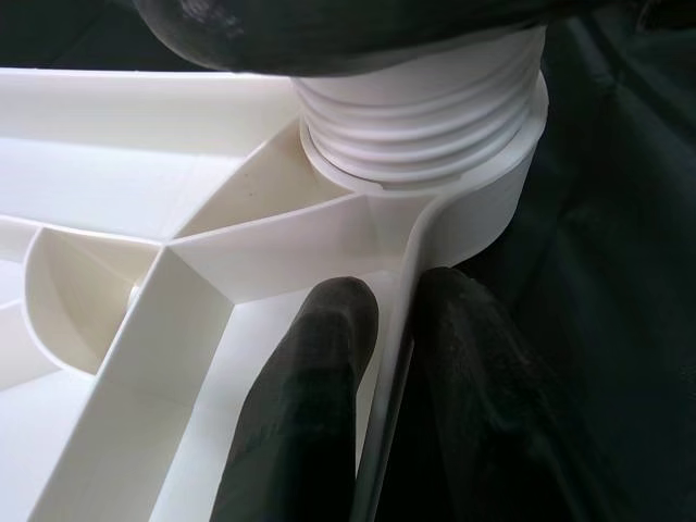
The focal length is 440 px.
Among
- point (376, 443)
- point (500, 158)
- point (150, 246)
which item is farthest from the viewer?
point (150, 246)

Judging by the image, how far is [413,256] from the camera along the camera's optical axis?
90mm

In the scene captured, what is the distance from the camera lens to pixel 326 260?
0.400ft

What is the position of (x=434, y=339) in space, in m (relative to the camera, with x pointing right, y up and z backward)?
(0.014, -0.014, -0.077)

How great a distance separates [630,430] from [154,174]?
189mm

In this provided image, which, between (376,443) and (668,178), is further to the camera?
(668,178)

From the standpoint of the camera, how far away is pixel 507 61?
0.253 feet

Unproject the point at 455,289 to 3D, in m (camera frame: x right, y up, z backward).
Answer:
(0.019, -0.006, -0.082)

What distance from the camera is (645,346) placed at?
11.3 centimetres

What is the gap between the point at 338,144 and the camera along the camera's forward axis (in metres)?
0.097

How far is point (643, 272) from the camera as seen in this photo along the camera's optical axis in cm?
12.4

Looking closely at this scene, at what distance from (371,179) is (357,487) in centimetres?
6.2

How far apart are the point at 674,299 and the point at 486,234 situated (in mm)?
52

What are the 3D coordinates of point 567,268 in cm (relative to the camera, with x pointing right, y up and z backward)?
(6.4, -0.3, -13.0)

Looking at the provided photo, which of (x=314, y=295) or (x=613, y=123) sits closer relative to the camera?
(x=314, y=295)

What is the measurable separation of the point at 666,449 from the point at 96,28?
0.397m

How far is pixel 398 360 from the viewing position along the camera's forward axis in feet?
0.271

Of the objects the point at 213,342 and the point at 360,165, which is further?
the point at 213,342

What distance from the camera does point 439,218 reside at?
9.6cm

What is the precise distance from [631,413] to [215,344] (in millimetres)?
115

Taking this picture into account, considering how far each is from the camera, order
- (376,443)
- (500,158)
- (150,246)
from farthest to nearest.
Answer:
(150,246) > (500,158) > (376,443)

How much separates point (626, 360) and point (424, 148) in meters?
0.077

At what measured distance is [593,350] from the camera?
4.55 inches
